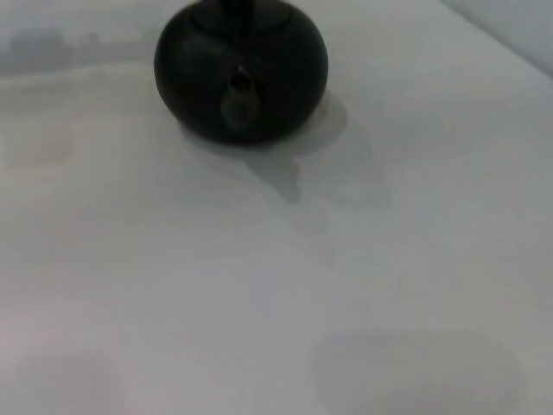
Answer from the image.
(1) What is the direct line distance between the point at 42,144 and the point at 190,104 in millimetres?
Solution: ~129 mm.
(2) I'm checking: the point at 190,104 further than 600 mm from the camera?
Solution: No.
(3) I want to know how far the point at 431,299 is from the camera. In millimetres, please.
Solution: ~298 mm.
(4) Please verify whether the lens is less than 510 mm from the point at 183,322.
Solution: Yes.
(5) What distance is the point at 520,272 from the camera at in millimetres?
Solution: ~313 mm.
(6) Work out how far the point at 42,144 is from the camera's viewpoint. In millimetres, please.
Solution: ~408 mm.
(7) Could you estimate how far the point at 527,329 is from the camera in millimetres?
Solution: ~283 mm.
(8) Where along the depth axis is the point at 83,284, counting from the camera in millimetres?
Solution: ~306 mm.
